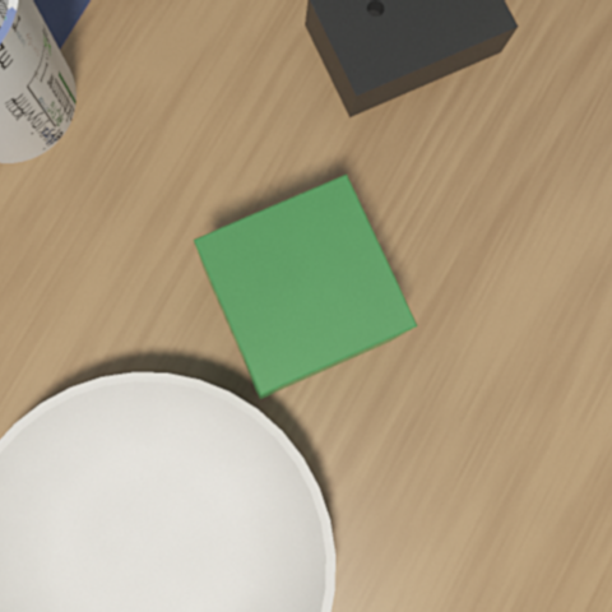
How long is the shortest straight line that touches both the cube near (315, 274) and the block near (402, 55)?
1.6 inches.
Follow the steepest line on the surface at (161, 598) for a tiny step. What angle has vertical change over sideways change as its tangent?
0 degrees.
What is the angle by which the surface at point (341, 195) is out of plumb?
90 degrees.
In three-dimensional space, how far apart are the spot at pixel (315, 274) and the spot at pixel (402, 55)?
4.0 inches.
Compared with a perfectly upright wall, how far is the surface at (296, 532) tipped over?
44 degrees.
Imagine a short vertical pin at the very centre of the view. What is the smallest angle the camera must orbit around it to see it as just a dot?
9 degrees.
